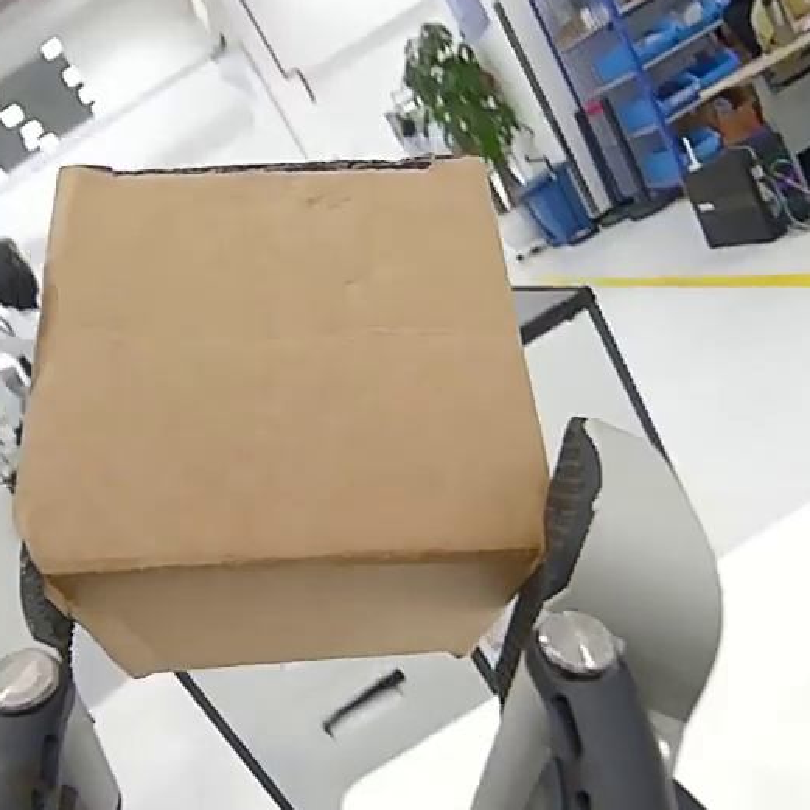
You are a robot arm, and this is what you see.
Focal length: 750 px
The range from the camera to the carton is 11.9 centimeters.
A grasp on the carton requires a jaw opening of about 7.9 centimeters.
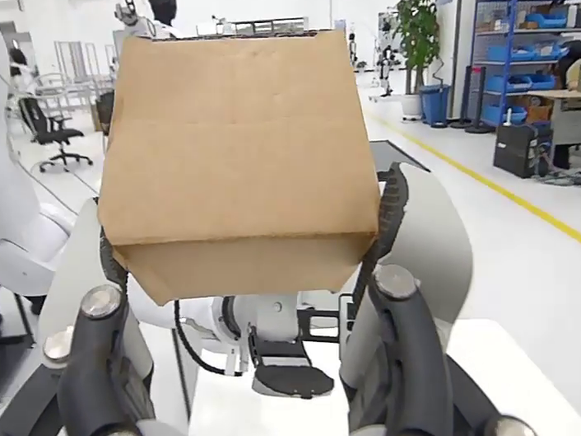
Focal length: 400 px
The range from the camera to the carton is 11.4 centimeters.
